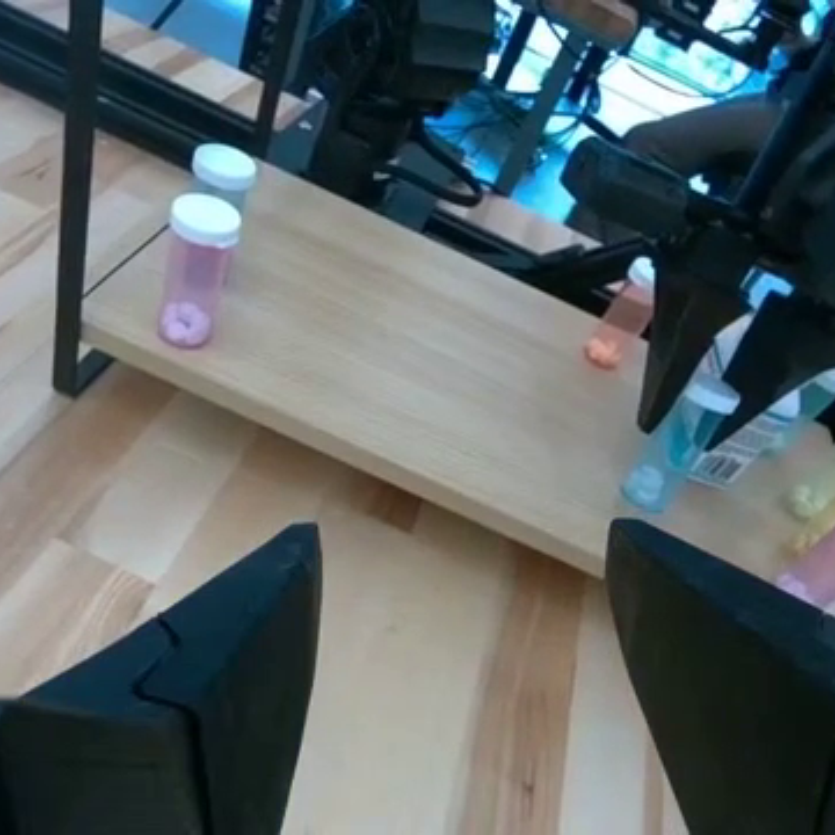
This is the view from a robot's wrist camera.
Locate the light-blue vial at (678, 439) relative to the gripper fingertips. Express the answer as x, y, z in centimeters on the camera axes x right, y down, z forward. (11.4, -1.3, 21.9)
